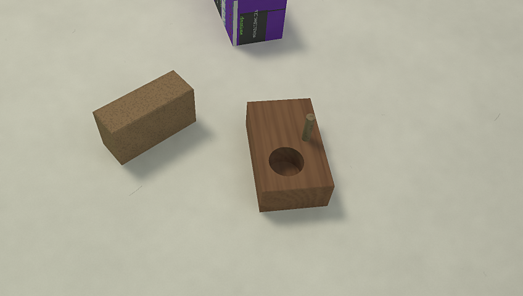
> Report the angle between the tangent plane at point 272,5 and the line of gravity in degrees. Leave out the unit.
0
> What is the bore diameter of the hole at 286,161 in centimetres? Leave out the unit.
2.4
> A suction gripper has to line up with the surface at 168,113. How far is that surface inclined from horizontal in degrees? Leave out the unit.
90
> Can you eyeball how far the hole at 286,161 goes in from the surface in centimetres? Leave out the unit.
1.7
